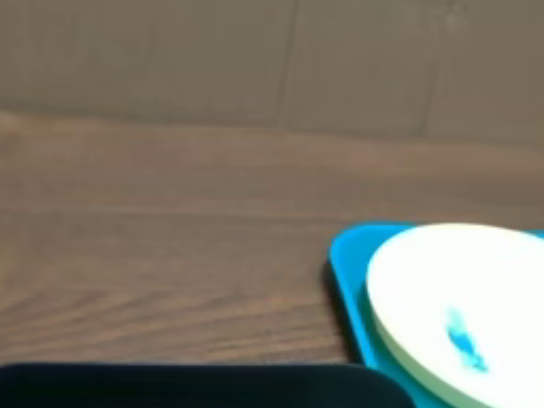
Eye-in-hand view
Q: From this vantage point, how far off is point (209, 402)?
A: Approximately 29.3 cm.
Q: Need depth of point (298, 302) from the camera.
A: The camera is 41.3 cm from point (298, 302).
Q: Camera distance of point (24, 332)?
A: It's 35.5 cm away.
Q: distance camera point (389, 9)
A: Depth: 61.2 cm.
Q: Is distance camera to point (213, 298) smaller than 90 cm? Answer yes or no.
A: Yes
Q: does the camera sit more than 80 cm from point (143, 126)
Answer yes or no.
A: No
